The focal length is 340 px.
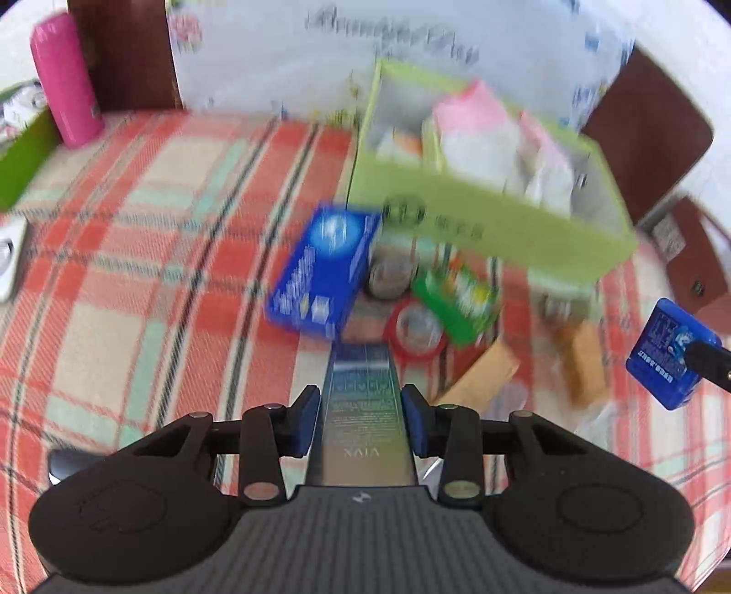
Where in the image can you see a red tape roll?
(416, 329)

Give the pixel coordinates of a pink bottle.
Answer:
(64, 82)

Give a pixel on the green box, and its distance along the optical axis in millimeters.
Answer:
(457, 201), 245 millimeters

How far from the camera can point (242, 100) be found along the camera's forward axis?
33.2cm

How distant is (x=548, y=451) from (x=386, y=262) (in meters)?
0.206

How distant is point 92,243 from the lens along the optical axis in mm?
240

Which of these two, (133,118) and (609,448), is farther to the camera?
(133,118)

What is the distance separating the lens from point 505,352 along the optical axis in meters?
0.248

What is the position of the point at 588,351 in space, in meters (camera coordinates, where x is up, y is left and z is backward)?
(-0.039, -0.211, -0.262)

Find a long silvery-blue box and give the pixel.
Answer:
(361,366)

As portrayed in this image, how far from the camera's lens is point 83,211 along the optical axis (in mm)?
250

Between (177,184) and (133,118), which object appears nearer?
(177,184)

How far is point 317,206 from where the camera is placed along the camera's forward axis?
0.296 metres

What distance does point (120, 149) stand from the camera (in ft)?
0.952

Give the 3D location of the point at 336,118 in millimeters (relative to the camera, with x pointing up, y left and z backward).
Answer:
(224, 29, -353)

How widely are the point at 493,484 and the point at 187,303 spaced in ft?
0.916

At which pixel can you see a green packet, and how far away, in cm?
[457,297], 24.7 cm

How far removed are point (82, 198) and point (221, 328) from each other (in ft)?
0.764

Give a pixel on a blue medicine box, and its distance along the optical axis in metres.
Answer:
(325, 274), 0.251 metres

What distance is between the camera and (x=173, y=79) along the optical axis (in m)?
0.293

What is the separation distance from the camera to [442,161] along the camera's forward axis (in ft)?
0.972

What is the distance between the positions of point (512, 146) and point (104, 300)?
0.401 meters

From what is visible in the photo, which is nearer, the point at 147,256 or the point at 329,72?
the point at 147,256
